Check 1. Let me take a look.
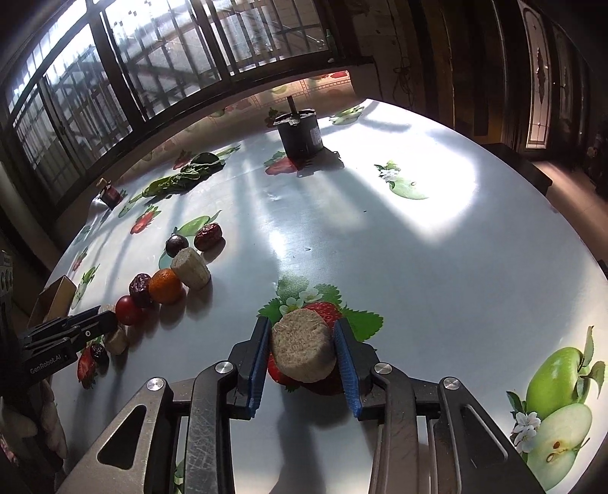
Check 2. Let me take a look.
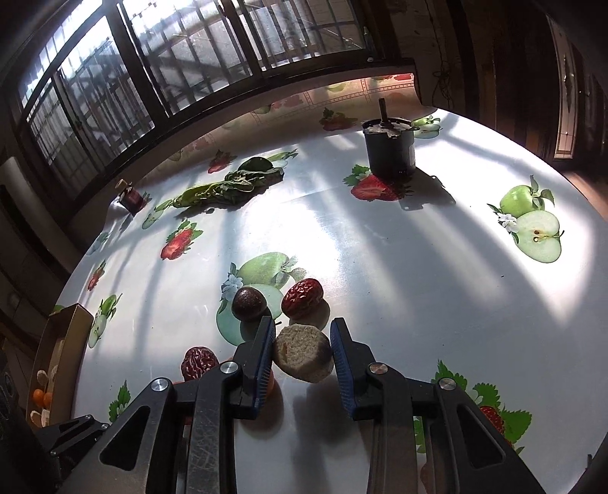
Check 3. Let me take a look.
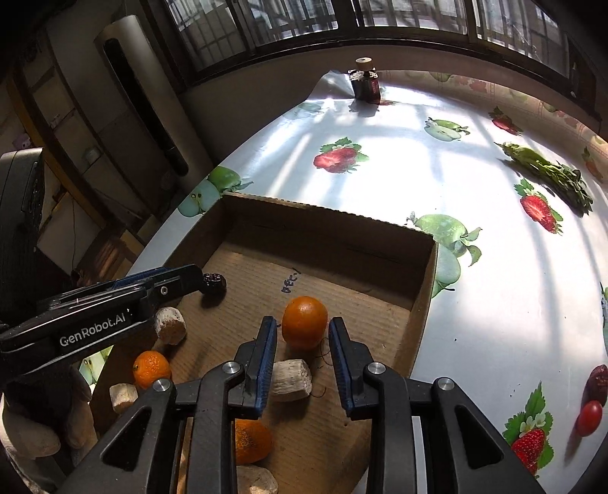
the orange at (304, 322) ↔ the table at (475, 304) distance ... 13 centimeters.
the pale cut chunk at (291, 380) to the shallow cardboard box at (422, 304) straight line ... 9 centimeters.
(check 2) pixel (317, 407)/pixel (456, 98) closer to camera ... Pixel (317, 407).
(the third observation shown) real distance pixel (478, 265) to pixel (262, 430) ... 20 centimeters.
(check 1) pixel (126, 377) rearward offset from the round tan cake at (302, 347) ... 5 centimeters.
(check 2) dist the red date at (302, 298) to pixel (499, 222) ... 19 centimeters.
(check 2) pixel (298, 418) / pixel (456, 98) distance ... 143 centimeters.
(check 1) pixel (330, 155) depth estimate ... 29 centimeters.
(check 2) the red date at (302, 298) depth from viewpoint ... 15 centimeters.
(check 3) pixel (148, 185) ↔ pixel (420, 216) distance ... 199 centimeters.
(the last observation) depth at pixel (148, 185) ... 153 centimeters.
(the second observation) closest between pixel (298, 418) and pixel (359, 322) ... Pixel (298, 418).
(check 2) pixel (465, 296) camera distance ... 13 centimeters.
